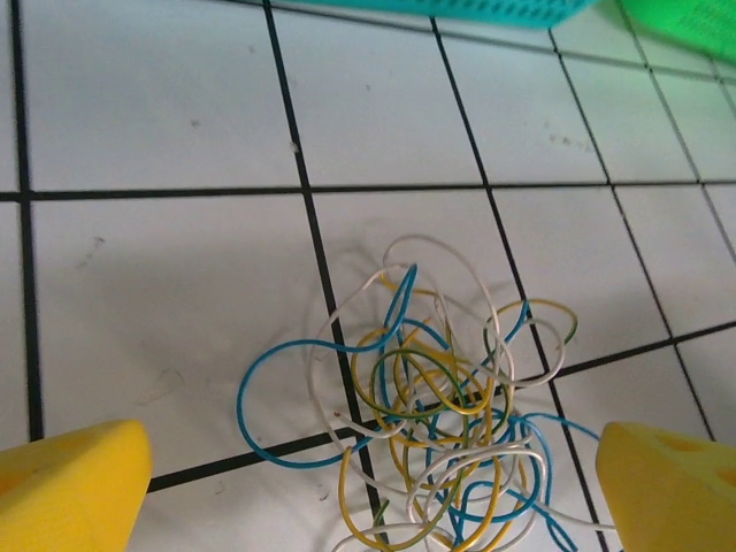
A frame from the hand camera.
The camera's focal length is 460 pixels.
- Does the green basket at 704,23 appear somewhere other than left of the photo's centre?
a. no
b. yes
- b. yes
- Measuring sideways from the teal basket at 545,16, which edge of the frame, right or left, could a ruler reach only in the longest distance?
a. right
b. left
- b. left
